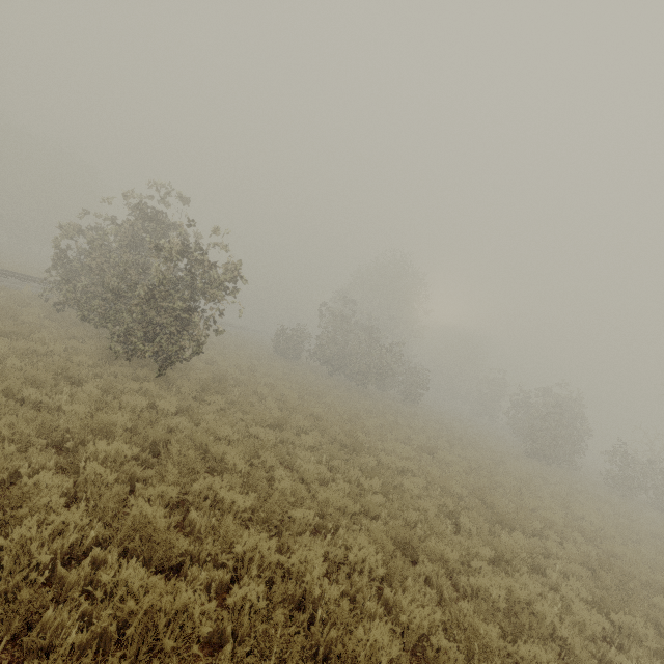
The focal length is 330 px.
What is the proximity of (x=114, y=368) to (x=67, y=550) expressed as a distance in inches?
309

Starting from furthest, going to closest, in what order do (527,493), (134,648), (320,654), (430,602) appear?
(527,493) > (430,602) > (320,654) > (134,648)

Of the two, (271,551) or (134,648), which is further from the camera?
(271,551)

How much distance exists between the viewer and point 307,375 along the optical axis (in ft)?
87.6

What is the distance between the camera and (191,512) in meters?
5.34

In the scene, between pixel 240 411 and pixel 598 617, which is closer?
pixel 598 617

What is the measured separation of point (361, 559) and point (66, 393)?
7.73 meters

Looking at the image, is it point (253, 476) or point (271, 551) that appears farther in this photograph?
point (253, 476)

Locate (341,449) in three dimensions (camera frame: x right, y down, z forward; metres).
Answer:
(0.35, 4.18, 11.80)

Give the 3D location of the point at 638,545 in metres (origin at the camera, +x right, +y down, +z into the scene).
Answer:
(11.69, 8.13, 12.66)

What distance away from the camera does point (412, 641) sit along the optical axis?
4527mm

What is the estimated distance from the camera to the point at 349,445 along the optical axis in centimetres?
1179

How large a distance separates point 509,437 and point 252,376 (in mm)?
30763

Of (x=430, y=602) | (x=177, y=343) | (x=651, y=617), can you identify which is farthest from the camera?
(x=177, y=343)

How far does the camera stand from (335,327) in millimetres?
30500

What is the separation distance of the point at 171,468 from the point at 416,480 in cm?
765

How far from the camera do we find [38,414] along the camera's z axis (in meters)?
5.97

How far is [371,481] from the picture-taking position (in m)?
8.57

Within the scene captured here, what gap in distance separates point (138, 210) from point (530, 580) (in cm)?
1624

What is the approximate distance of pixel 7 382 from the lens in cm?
674

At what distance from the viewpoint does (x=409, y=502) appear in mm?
8727

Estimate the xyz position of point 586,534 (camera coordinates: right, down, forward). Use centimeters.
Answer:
(866, 690, 1129)
